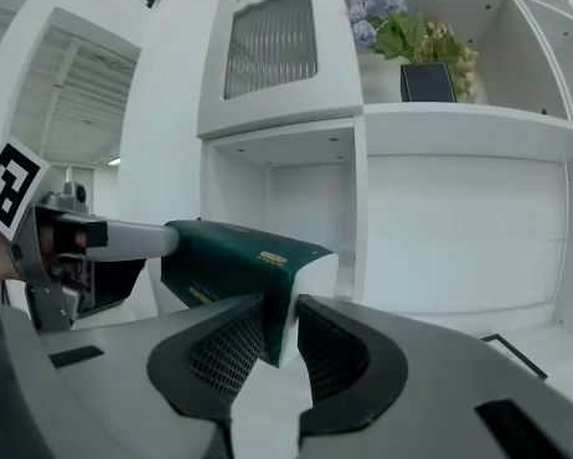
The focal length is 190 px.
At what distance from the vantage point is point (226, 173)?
360 mm

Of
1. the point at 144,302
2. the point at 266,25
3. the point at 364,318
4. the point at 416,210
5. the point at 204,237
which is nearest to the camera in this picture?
the point at 364,318

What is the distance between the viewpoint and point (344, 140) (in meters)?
0.283

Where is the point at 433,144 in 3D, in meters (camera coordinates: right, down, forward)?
(0.303, -0.164, 0.298)

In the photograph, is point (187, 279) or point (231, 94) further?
point (231, 94)

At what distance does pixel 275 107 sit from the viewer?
24.2 centimetres

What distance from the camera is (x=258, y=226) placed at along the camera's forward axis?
1.671 ft

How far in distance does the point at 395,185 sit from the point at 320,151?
0.713ft

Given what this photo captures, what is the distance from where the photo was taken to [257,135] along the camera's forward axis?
0.279 metres

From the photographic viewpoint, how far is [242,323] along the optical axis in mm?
93

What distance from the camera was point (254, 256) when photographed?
0.381 ft

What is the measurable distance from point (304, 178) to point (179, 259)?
0.414 metres

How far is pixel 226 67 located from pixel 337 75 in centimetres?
22.1

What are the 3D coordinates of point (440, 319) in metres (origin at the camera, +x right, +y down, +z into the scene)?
(0.405, 0.254, 0.402)

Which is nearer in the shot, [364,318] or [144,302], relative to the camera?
[364,318]

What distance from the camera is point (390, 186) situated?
1.392 feet

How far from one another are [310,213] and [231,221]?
0.707ft

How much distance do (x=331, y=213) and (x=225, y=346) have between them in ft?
1.439

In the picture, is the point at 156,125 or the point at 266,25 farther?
the point at 156,125

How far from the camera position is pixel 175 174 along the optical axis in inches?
27.73

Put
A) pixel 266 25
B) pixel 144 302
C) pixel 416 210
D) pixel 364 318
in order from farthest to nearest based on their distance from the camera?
pixel 144 302, pixel 416 210, pixel 266 25, pixel 364 318

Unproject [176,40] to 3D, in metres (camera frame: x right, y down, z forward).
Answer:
(-0.644, -1.047, 0.647)

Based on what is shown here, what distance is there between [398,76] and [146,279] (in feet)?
3.426
